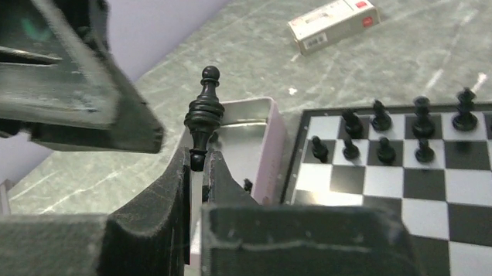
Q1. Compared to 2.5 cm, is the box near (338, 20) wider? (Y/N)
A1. Y

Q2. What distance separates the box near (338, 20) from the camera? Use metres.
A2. 0.465 m

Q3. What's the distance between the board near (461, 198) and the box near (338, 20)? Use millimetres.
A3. 283 mm

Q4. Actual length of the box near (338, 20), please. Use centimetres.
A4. 11.3 cm

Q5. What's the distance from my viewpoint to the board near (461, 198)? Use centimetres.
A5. 26.6 cm

